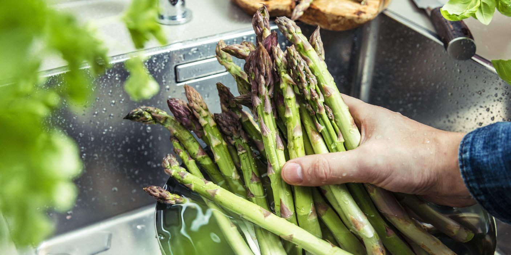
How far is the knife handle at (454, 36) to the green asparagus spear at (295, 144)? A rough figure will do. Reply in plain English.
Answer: The direct distance between the knife handle at (454, 36) and the green asparagus spear at (295, 144) works out to 278 mm.
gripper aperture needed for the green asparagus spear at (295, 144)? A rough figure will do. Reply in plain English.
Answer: To grasp the green asparagus spear at (295, 144), the gripper must open about 12 mm.
